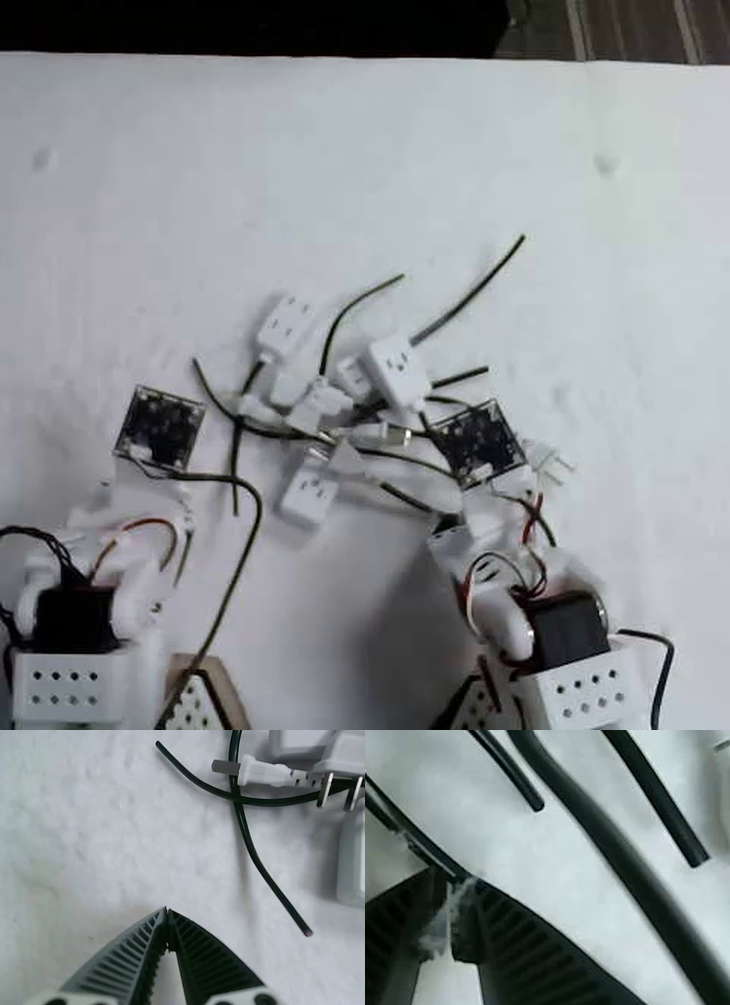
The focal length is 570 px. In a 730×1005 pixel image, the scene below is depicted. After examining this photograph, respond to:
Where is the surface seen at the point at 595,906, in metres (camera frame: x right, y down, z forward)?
(0.011, 0.009, 0.140)

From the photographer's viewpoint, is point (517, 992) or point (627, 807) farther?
point (627, 807)

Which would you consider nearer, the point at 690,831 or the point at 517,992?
the point at 517,992

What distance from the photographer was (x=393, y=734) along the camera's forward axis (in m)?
0.13

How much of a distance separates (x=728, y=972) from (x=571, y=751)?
0.213 ft

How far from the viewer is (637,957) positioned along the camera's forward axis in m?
0.14

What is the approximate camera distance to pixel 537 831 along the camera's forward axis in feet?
0.45

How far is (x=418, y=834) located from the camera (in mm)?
125

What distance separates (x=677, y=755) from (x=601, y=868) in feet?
0.11

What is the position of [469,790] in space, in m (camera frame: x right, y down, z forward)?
(-0.019, -0.018, 0.134)

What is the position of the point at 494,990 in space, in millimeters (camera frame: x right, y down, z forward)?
(-9, 21, 99)

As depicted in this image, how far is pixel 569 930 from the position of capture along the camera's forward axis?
0.14 meters

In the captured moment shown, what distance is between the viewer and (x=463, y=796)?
0.439ft

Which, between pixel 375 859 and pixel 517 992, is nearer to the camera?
pixel 517 992

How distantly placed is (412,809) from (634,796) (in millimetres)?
54

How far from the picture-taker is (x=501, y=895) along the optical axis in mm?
122

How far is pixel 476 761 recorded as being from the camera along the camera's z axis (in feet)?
0.44

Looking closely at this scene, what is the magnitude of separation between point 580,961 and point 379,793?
55mm

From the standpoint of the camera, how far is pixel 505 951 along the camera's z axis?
0.350 feet

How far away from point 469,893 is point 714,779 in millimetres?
67
